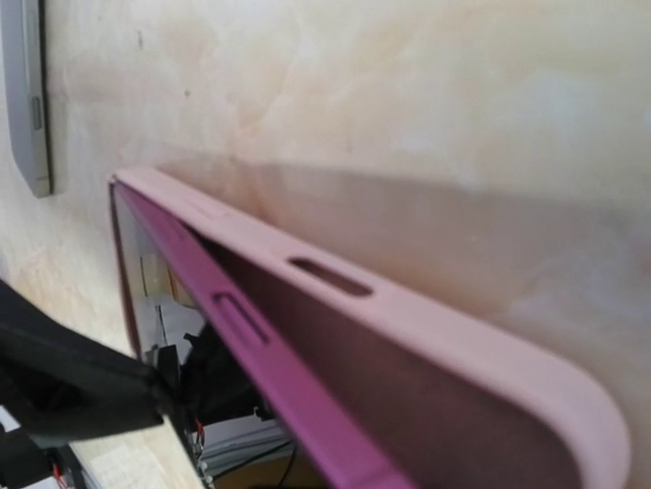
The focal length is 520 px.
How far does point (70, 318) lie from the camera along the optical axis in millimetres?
296

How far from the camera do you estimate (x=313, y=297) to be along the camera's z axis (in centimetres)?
8.1

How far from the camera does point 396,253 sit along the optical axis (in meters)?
0.088

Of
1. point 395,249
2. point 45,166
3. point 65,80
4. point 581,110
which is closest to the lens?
point 581,110

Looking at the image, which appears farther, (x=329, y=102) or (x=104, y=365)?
(x=104, y=365)

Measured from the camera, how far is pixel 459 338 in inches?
2.74

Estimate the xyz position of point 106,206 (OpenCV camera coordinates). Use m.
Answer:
(-0.084, -0.015, 0.195)

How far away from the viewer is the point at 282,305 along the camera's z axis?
0.086 m

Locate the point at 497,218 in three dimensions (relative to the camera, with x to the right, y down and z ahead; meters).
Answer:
(0.025, -0.004, 0.072)

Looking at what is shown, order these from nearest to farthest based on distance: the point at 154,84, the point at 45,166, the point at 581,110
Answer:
the point at 581,110, the point at 154,84, the point at 45,166

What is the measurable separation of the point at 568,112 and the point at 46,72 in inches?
9.54

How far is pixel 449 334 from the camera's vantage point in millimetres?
71

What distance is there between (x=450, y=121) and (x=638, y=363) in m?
0.042

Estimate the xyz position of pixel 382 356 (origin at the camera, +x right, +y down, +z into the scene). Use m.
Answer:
(0.009, 0.016, 0.075)

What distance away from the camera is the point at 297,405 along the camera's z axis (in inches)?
2.37

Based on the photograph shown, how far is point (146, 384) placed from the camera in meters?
0.119

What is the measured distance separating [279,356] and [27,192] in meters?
0.317

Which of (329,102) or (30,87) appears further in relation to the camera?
(30,87)

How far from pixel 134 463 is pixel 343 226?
0.776ft

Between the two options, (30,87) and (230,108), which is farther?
(30,87)

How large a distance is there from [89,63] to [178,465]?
16.6 cm

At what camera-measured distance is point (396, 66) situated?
7.9 cm

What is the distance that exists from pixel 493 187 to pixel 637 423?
0.038 metres
